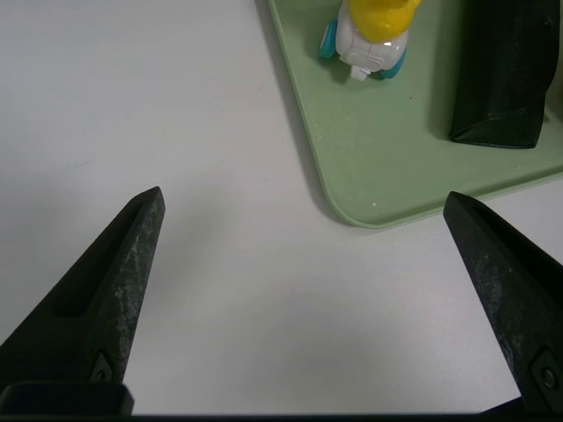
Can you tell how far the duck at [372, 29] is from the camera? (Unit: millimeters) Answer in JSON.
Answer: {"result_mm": 233}
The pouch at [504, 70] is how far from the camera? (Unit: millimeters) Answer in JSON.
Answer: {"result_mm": 251}
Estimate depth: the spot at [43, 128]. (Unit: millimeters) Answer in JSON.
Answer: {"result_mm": 238}
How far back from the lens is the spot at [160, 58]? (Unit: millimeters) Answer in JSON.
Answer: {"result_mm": 257}
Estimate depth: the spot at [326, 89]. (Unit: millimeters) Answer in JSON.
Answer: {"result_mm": 271}
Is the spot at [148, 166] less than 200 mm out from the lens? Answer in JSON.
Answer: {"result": false}
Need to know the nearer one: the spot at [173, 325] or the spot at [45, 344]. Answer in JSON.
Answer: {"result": "spot at [45, 344]"}
